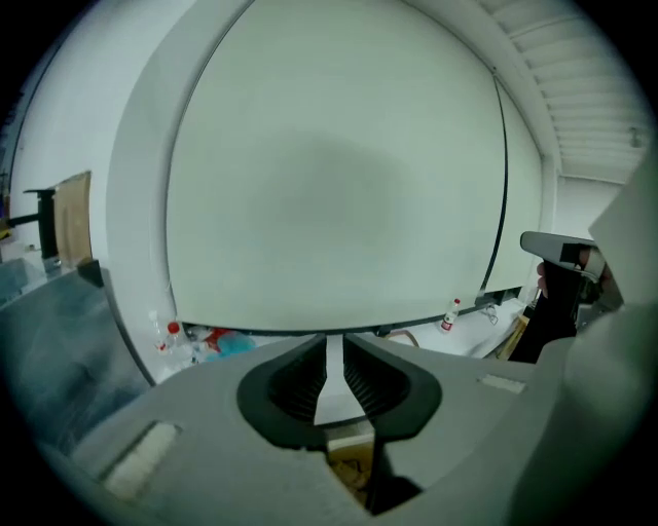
Check whether the distance from the camera to point (445, 218) is below 1000 millimetres.
[A] No [B] Yes
[B] Yes

Check whether the distance from the camera to point (448, 165) is below 900 millimetres.
[A] No [B] Yes
[B] Yes

Check whether the distance from the camera to point (263, 181) is below 500 millimetres.
[A] No [B] Yes
[B] Yes

Check whether the distance from the camera to point (277, 269) is below 300 millimetres.
[A] Yes [B] No
[B] No

Check whether the distance from the camera to point (203, 290) is below 700 millimetres.
[A] No [B] Yes
[B] Yes

